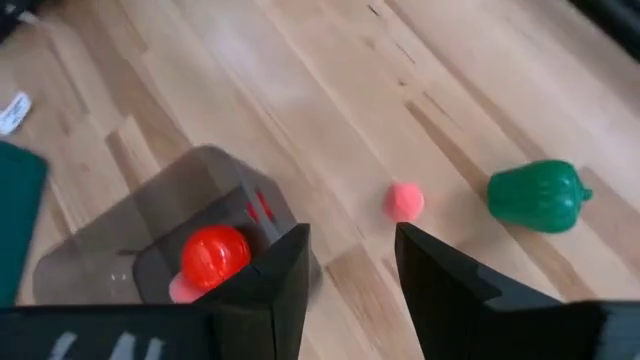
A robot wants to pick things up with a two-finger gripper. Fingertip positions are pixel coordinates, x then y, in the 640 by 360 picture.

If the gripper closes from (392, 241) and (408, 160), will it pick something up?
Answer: Yes

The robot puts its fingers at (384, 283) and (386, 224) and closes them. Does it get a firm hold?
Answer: No

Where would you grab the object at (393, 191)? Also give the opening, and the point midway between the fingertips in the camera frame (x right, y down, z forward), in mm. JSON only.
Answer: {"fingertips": [[402, 173], [403, 230]], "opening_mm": 45, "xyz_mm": [59, 16, 254]}

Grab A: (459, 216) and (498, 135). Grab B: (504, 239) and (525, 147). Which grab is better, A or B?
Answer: B

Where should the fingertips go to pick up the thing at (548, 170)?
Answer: [[514, 241], [544, 150]]

